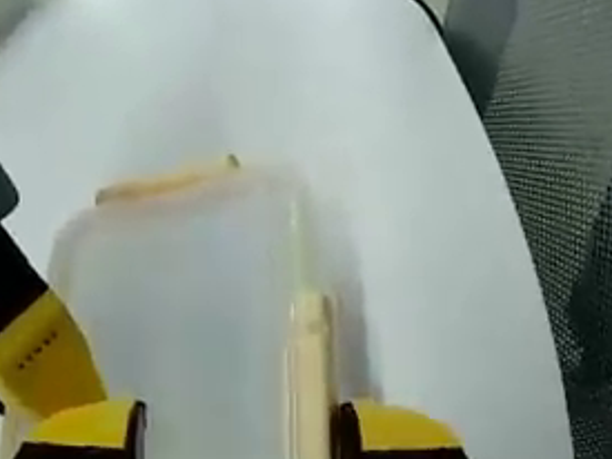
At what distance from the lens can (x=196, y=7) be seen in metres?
0.392

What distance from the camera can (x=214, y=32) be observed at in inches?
14.08

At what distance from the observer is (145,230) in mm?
265

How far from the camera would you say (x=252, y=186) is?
0.843ft

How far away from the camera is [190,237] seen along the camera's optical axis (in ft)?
0.827

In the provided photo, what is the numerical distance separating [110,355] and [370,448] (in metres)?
0.178

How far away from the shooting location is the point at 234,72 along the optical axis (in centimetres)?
31.8

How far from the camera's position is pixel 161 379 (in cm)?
21.2

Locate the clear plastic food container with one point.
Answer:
(190, 348)

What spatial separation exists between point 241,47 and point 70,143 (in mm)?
158

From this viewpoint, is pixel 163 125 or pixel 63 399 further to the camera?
pixel 163 125

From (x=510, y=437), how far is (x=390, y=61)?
21.9cm

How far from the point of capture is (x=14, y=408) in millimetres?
94

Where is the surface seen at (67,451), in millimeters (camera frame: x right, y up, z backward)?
(-46, -46, -79)

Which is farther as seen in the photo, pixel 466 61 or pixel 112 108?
pixel 112 108

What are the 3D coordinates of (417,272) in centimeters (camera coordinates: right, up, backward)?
(4.9, -1.9, -20.3)

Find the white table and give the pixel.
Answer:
[208,59]

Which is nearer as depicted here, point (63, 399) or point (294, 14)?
point (63, 399)
